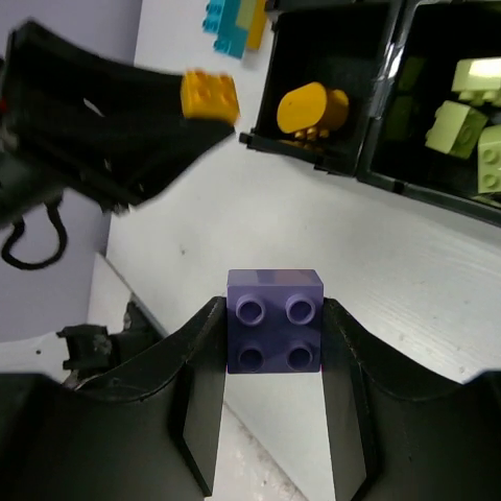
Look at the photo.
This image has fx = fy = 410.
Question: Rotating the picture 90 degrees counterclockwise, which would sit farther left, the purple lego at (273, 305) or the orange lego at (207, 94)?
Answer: the orange lego

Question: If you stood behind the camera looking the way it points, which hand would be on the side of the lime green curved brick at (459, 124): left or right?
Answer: right

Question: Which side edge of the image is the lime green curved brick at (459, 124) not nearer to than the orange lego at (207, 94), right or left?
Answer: left

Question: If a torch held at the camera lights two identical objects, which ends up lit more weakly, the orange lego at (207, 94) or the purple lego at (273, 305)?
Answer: the orange lego

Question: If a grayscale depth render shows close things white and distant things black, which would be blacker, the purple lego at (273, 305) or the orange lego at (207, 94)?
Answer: the orange lego

